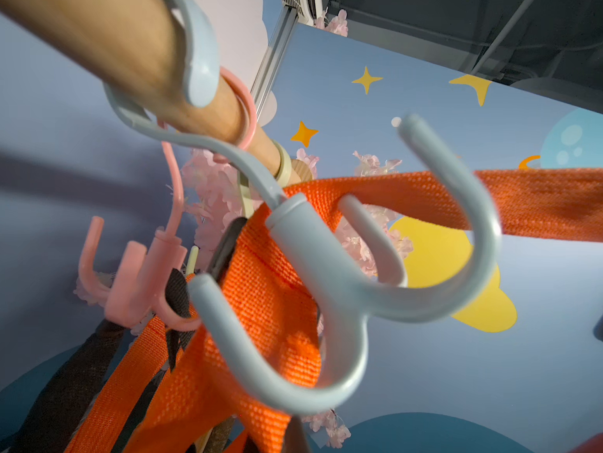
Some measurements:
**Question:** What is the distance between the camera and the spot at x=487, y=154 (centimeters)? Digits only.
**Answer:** 58.2

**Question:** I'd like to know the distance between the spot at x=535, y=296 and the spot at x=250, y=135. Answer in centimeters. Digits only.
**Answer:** 69.0

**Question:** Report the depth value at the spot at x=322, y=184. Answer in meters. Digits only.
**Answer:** 0.094

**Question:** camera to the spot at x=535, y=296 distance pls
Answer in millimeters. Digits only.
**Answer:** 571

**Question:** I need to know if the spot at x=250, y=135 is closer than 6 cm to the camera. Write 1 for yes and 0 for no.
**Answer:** 0

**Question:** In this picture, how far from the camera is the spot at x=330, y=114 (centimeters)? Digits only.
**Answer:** 62.6

